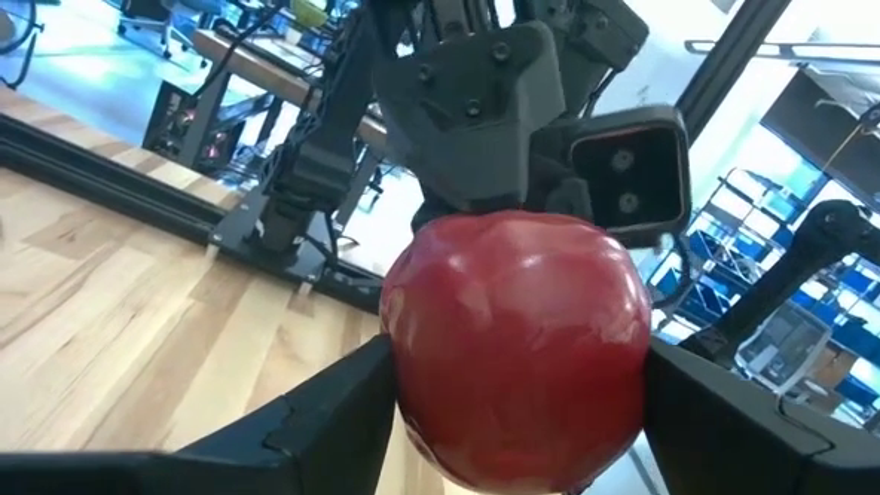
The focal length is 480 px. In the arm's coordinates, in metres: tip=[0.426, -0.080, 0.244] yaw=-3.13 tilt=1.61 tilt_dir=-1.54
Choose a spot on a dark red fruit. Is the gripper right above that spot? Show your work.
Dark red fruit: pixel (516, 305)
Going straight down, the gripper lands at: (523, 356)
Offset right in the image ≈ -0.011 m
Offset up in the image ≈ -0.016 m (measured in the arm's xy plane; from this camera angle, the point appears above the landing spot)
Image right, in the arm's axes = (cos(yaw), sin(yaw)) = (cos(-3.13), sin(-3.13)) = (-1.000, -0.012)
Image up, in the arm's axes = (-sin(yaw), cos(yaw)) = (0.012, -1.000)
Move = offset right · image right + offset up · image up = -0.011 · (-1.000, -0.012) + (-0.016) · (0.012, -1.000) = (0.011, 0.016) m
Goal = tip + move = (0.426, -0.080) + (0.011, 0.016) = (0.437, -0.064) m
Length of the move = √(0.011² + 0.016²) = 0.019 m
Lined up (within 0.02 m)? 0.019 < 0.02, so yes
